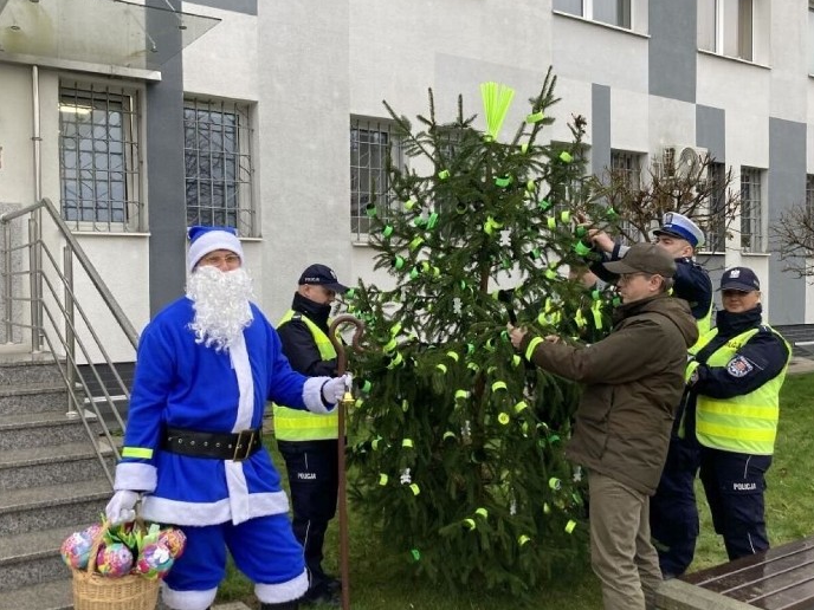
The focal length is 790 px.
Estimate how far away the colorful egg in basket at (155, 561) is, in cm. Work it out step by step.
Edges: (137, 559), (174, 559)
True size ≈ 13.4 cm
Size in the image = 174 − 137 = 37 px
Depth = focal length × true size / size in the image = 790 × 13.4 / 37 = 286.1 cm
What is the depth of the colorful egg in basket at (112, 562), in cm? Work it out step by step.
Edges: (96, 560), (133, 560)
True size ≈ 13.3 cm
Size in the image = 133 − 96 = 37 px
Depth = focal length × true size / size in the image = 790 × 13.3 / 37 = 284.0 cm
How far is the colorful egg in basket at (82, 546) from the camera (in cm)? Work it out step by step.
Edges: (95, 523), (77, 570)
True size ≈ 17.9 cm
Size in the image = √((95 − 77)² + (570 − 523)²) = 50 px
Depth = focal length × true size / size in the image = 790 × 17.9 / 50 = 282.8 cm
